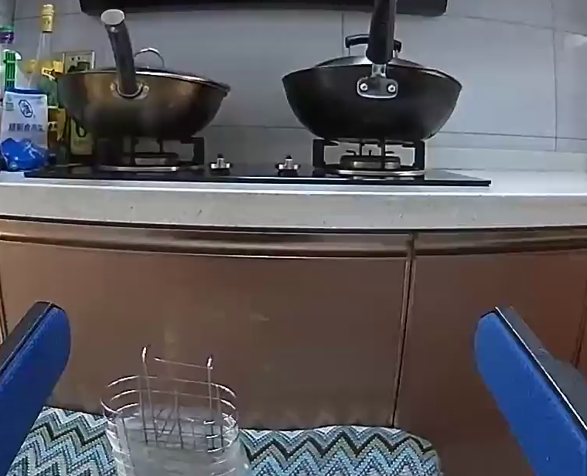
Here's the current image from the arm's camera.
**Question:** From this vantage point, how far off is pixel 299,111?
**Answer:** 821 mm

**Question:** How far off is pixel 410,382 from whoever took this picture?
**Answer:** 633 mm

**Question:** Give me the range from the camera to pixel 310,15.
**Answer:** 1064 mm

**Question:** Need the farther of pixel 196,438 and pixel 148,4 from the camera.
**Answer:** Pixel 148,4

